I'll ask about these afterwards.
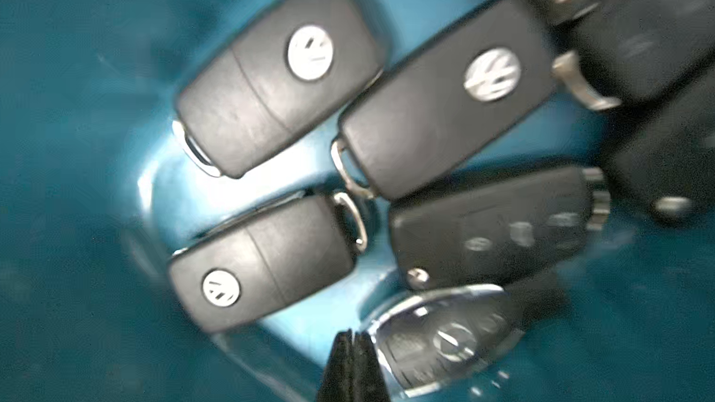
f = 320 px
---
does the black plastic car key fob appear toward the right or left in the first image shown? Right
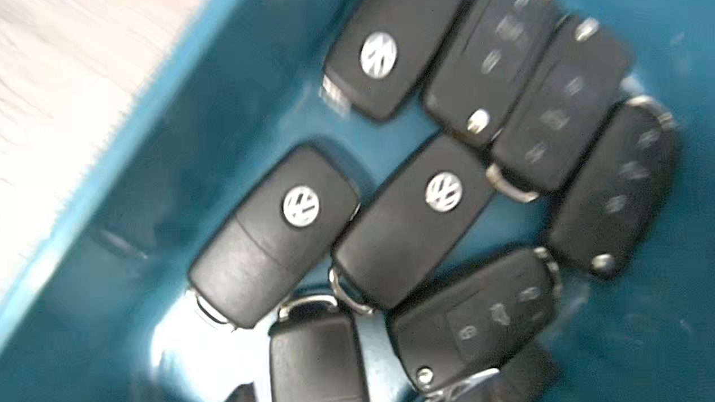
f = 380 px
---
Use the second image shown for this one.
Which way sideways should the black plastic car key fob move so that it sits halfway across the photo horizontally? Left
